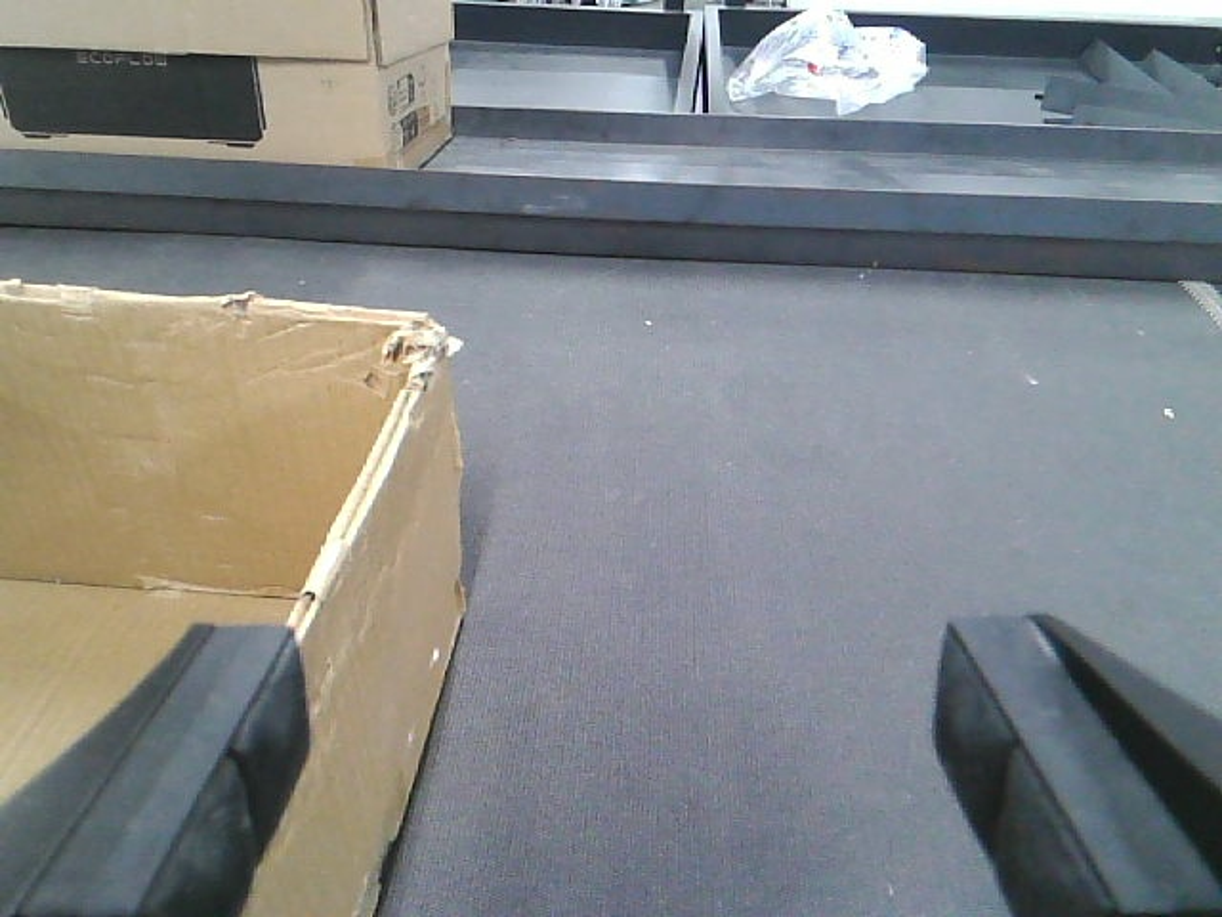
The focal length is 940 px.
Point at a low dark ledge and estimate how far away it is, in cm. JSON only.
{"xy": [766, 199], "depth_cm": 87.3}
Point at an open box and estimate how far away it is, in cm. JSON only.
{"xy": [193, 459], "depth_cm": 43.8}
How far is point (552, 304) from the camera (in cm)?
84.0
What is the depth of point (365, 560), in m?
0.301
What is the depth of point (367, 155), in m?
0.878
